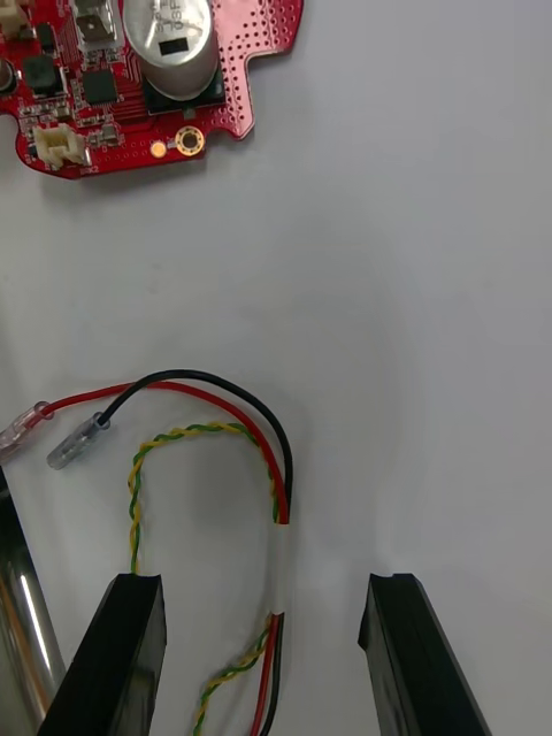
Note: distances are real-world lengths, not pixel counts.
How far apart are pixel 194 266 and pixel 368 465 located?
2.52 inches

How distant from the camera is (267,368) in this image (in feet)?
0.360

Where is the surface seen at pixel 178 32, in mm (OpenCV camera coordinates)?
(-16, -59, 79)

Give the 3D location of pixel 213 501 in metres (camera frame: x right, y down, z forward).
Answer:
(-0.014, 0.035, 0.117)

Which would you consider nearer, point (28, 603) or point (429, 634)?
point (429, 634)

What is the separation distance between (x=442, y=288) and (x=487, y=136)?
33 millimetres

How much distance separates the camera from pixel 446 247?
0.334 feet

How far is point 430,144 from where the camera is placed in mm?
98

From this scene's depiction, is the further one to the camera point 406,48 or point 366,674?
point 366,674

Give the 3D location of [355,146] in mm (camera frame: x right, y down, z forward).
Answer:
(20, -49, 99)

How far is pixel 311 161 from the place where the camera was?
10.1cm

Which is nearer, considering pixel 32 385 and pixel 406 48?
pixel 406 48

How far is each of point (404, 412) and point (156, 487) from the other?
66 mm

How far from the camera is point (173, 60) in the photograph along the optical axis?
80 mm

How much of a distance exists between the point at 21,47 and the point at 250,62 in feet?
0.155

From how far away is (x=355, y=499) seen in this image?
114mm

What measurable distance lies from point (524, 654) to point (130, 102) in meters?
0.165

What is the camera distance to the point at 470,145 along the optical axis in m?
0.097

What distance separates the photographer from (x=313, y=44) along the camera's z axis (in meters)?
0.096

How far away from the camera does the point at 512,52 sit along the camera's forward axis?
9.4cm

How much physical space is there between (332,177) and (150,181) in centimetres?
4.2
